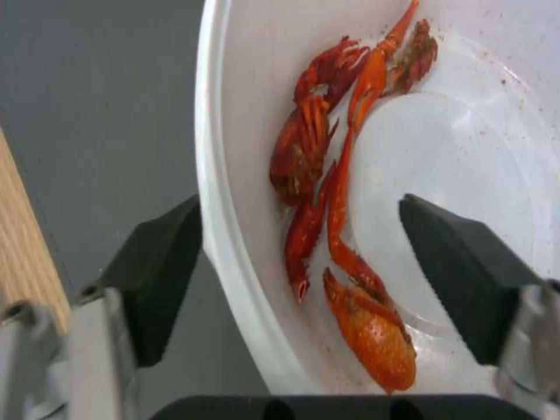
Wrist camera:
- Which is the closer of the two, the spot at (449, 232) or the spot at (448, 20)?
= spot at (449, 232)
- the depth at the spot at (419, 286), in centimeters?
= 15.8
- What distance is the spot at (328, 156) from the camera at, in centimeters?
= 16.2
- please estimate depth for the spot at (190, 109)
Measure in centimeters.
= 17.5
- Estimate the distance between the camera and the spot at (306, 23). Measure in centimeters.
= 15.2
- Range to the spot at (333, 337), in centimeters?
= 14.8
